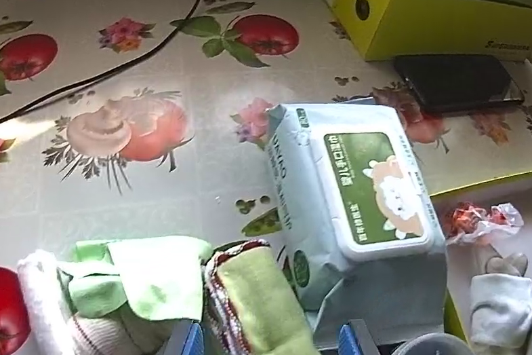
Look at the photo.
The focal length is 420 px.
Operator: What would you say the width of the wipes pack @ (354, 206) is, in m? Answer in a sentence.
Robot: Side to side, the width of the wipes pack @ (354, 206) is about 0.099 m.
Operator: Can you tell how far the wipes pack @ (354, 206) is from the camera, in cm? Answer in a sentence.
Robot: The depth of the wipes pack @ (354, 206) is 24.3 cm.
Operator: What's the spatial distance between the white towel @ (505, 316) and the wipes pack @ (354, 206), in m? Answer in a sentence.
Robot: The direct distance between the white towel @ (505, 316) and the wipes pack @ (354, 206) works out to 0.138 m.
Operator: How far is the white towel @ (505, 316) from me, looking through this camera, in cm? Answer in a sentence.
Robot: The white towel @ (505, 316) lies at roughly 25.4 cm from the camera.
